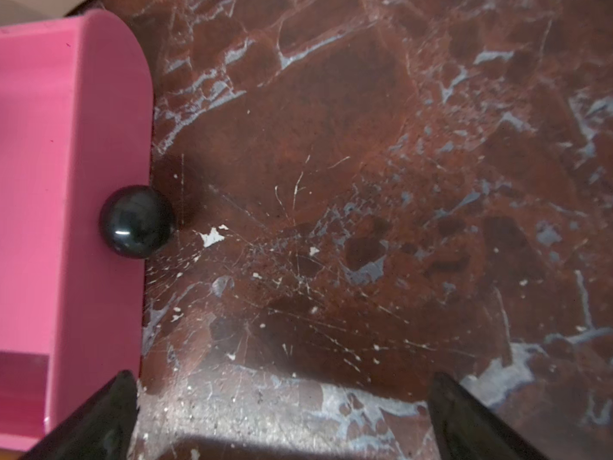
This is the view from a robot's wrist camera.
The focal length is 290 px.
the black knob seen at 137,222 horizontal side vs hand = Left.
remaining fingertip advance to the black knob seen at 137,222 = 4.4 cm.
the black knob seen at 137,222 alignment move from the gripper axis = 6.0 cm to the left and 3.3 cm up.
